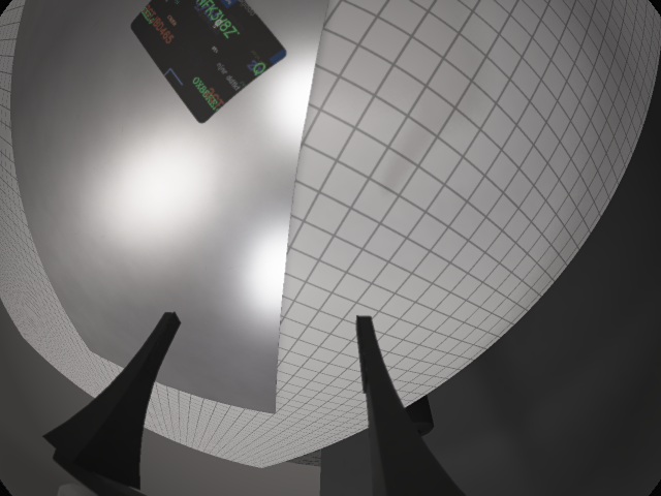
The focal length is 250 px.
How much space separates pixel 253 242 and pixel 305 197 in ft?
0.128

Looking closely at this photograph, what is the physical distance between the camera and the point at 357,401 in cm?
23.8

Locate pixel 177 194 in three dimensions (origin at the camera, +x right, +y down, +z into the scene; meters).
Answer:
(-0.086, -0.030, 0.120)

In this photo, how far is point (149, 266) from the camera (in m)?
0.146

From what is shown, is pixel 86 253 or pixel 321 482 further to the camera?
pixel 321 482

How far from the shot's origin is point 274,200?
12.3 cm

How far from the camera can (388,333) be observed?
0.176 metres

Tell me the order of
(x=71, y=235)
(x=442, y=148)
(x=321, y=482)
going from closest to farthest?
(x=442, y=148) < (x=71, y=235) < (x=321, y=482)

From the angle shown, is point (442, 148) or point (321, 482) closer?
point (442, 148)

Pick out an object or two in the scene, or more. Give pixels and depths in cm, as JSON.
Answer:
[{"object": "card", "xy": [207, 49], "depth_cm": 8.1}]

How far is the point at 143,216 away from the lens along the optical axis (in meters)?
0.126

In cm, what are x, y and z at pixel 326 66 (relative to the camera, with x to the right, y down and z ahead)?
(-0.2, -8.0, 9.1)

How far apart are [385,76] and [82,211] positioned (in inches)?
8.70

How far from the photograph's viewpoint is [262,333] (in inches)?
6.90

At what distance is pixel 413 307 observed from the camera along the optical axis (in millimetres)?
163

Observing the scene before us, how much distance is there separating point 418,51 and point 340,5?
0.042 metres

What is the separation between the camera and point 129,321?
7.16 inches

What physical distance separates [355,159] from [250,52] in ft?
0.237
